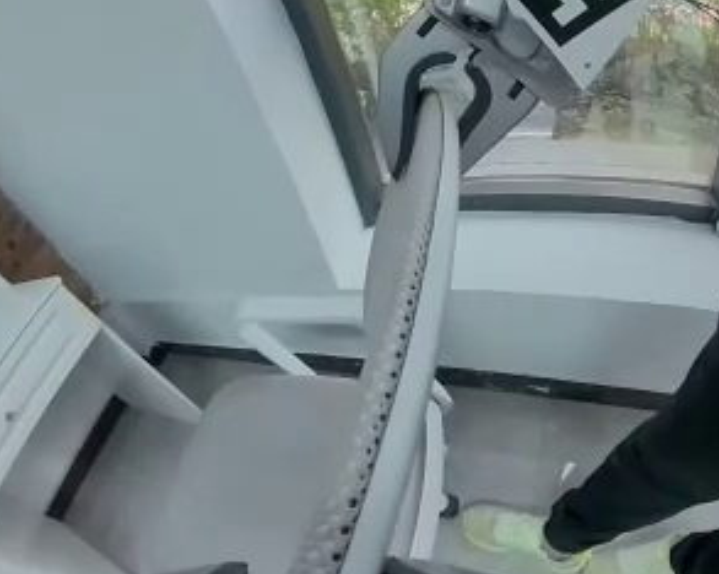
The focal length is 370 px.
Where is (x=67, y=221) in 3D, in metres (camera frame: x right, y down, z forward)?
(-0.949, -0.263, 1.020)

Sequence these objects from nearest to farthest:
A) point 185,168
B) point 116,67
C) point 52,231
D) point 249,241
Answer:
point 116,67 → point 185,168 → point 249,241 → point 52,231

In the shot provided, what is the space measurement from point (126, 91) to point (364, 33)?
1.832ft

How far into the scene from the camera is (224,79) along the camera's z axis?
59.6 cm

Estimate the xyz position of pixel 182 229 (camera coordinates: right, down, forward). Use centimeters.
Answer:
(-45.5, -16.6, 91.2)

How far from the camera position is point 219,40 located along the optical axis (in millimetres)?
545

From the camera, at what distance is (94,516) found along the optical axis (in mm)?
991

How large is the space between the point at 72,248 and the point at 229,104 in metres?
0.981

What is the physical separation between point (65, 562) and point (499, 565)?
3.771 feet

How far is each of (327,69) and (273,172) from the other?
282 mm

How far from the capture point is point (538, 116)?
902mm

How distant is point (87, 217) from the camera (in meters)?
0.976

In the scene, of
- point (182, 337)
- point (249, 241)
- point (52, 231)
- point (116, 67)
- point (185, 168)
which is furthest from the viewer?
point (182, 337)

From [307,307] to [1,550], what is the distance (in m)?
0.981

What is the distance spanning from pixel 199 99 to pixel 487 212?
0.723 metres

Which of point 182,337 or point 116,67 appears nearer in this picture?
point 116,67

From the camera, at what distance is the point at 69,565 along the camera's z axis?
2.030 ft

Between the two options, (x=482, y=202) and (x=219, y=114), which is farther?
(x=482, y=202)

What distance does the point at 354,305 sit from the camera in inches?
36.89

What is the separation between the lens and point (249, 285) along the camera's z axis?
1011 millimetres

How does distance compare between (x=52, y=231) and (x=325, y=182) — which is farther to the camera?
(x=52, y=231)

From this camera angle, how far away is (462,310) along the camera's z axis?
0.863 meters

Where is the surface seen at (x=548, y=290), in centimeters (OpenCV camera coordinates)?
(39.4, -0.3, 75.7)
